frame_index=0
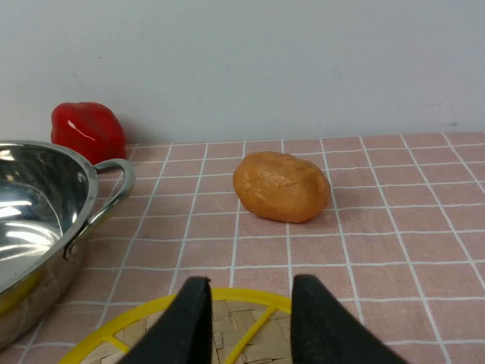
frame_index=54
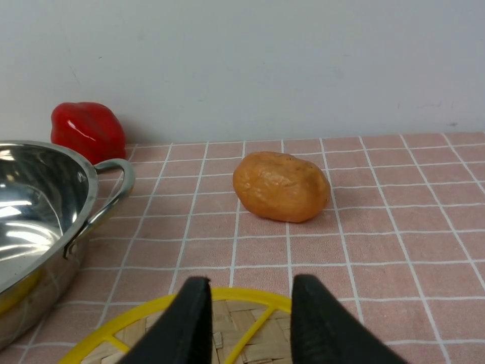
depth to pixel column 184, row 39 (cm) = 53.8
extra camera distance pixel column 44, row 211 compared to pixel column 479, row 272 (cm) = 8.4
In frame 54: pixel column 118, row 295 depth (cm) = 35.8
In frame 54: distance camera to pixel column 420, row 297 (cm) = 33.3
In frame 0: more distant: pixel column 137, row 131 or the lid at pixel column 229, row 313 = pixel column 137, row 131
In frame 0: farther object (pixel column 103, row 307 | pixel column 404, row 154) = pixel column 404, row 154
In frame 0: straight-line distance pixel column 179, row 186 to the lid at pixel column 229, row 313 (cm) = 21.4
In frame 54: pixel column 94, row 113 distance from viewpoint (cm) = 54.3
